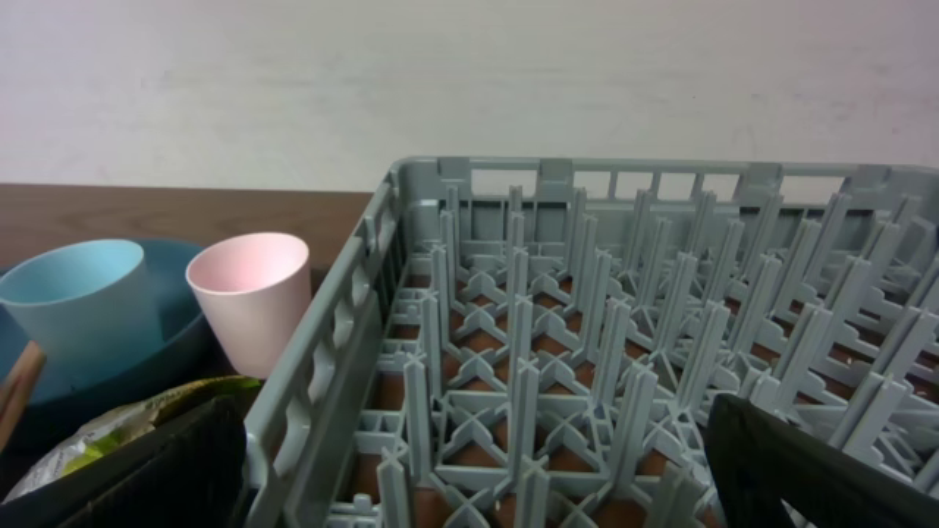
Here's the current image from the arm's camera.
Prompt: How long is a straight line from the fingertips to the dark-blue plate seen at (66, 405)?
[A] 80 mm [B] 43 mm [C] 150 mm [D] 280 mm
Response: D

